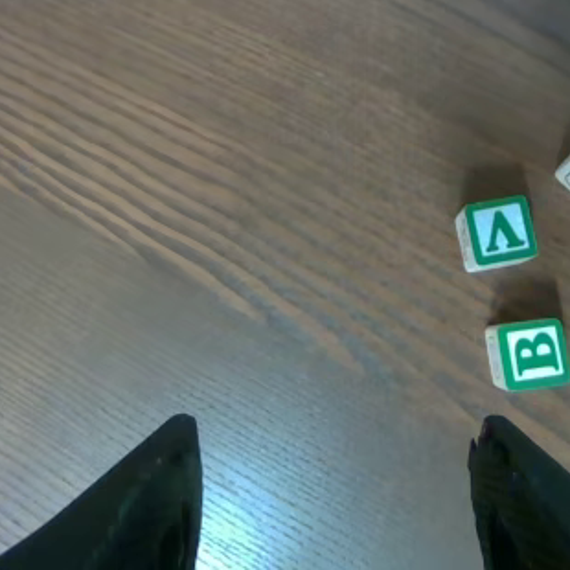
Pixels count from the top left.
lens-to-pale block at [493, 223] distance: 28.5 centimeters
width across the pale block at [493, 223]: 3.4 centimeters
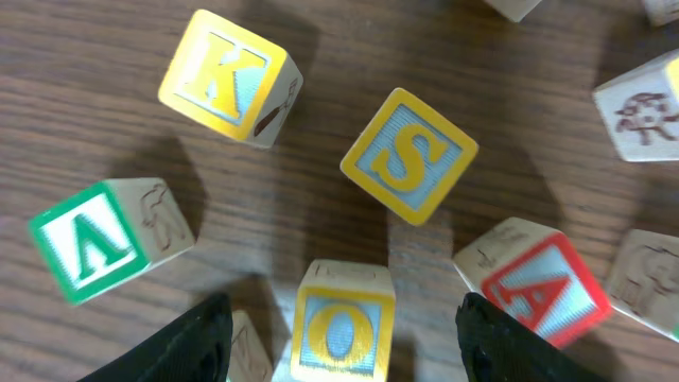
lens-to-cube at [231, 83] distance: 10.0 centimeters
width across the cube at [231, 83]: 3.8 centimeters
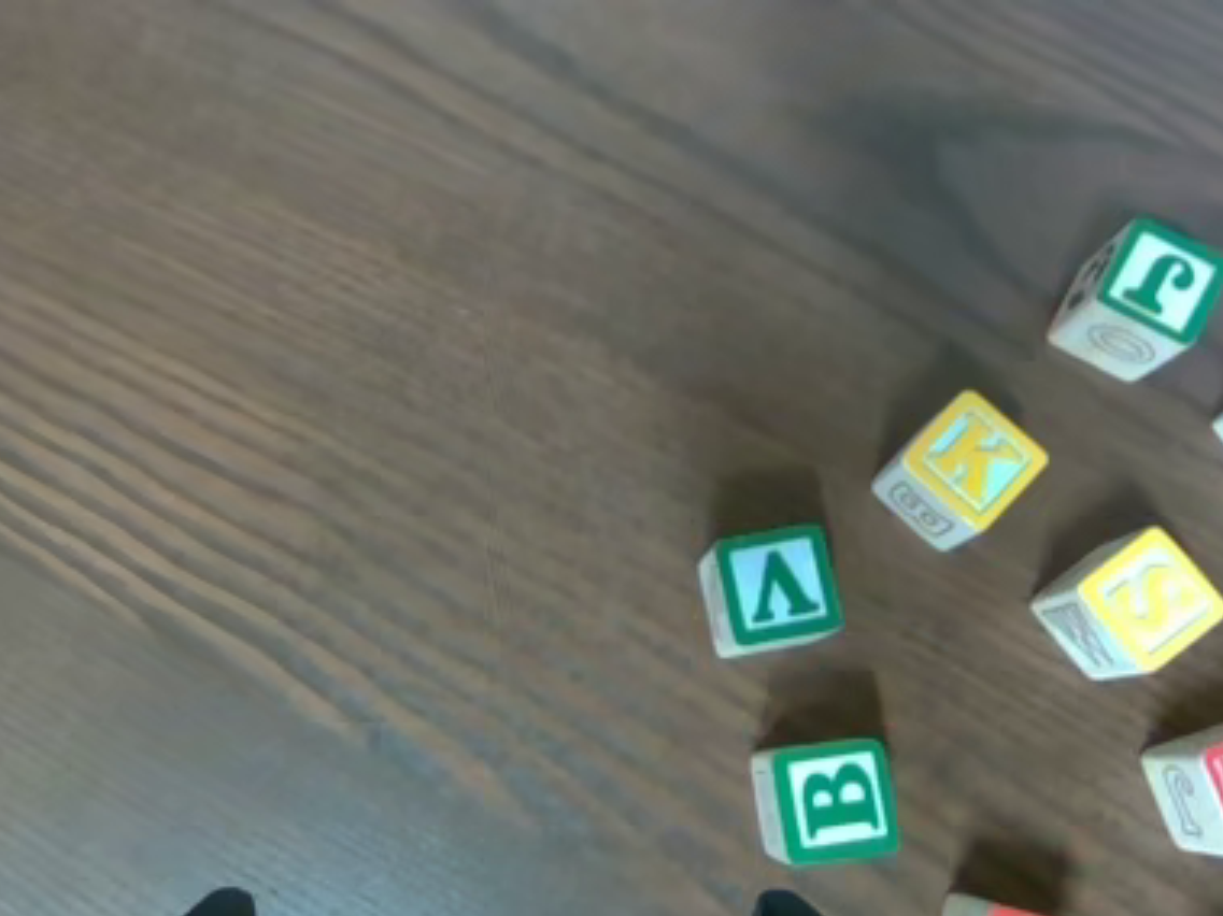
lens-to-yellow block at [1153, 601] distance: 28.0 centimeters
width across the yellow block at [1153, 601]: 3.0 centimeters
